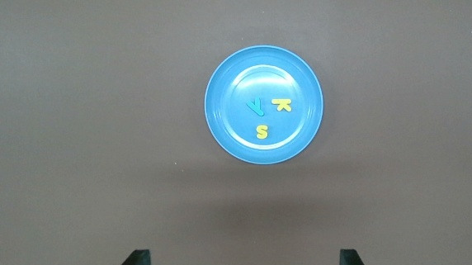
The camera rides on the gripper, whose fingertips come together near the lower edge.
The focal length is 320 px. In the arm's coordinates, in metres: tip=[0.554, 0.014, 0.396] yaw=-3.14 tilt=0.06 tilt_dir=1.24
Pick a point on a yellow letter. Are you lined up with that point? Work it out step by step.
Yellow letter: at (262, 128)
Spot straight below the gripper: (265, 139)
Error right in the picture: about -0.004 m
Error up in the picture: about 0.019 m
Picture right, in the arm's axes = (cos(yaw), sin(yaw)) = (cos(-3.14), sin(-3.14)) = (-1.000, -0.002)
Picture up, in the arm's axes = (-sin(yaw), cos(yaw)) = (0.002, -1.000)
Move = error right * picture right + error up * picture up = -0.004 * (-1.000, -0.002) + 0.019 * (0.002, -1.000) = (0.004, -0.019) m
New position = tip + move = (0.554, 0.014) + (0.004, -0.019) = (0.558, -0.005) m
Length of the move = sqrt(0.004^2 + (-0.019)^2) = 0.019 m
Lined up (within 0.02 m)? 0.019 < 0.02, so yes
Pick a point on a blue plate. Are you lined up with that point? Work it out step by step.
Blue plate: at (262, 92)
Spot straight below the gripper: (265, 139)
Error right in the picture: about -0.003 m
Error up in the picture: about 0.079 m
Picture right, in the arm's axes = (cos(yaw), sin(yaw)) = (cos(-3.14), sin(-3.14)) = (-1.000, -0.002)
Picture up, in the arm's axes = (-sin(yaw), cos(yaw)) = (0.002, -1.000)
Move = error right * picture right + error up * picture up = -0.003 * (-1.000, -0.002) + 0.079 * (0.002, -1.000) = (0.003, -0.079) m
New position = tip + move = (0.554, 0.014) + (0.003, -0.079) = (0.557, -0.065) m
Length of the move = sqrt(0.003^2 + (-0.079)^2) = 0.079 m
Lined up (within 0.02 m)? 0.079 >= 0.02, so no
